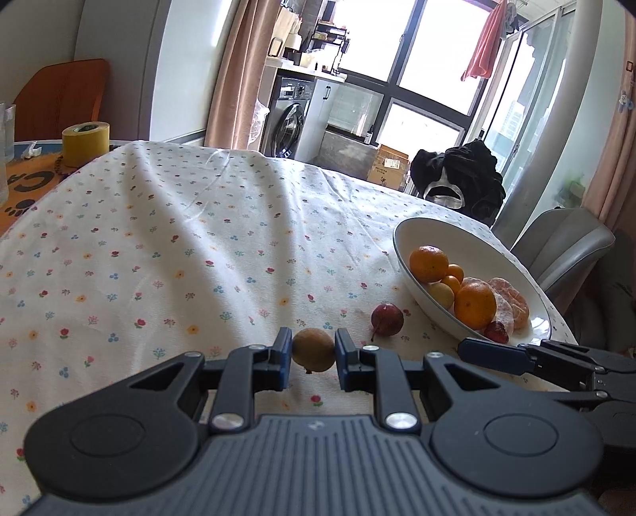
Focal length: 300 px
Out of the spot at pixel 481,317 and the spot at pixel 118,96, the one further from the camera is the spot at pixel 118,96.
The distance between the lens and the spot at pixel 516,192 is 108.0 centimetres.
The camera is separated from the spot at pixel 263,143 by 155.7 centimetres.
In the depth comparison of the spot at pixel 496,56 and the spot at pixel 141,226, the closer one is the spot at pixel 141,226.
The z-distance from the camera to the spot at pixel 506,262 is 32.7 centimetres.
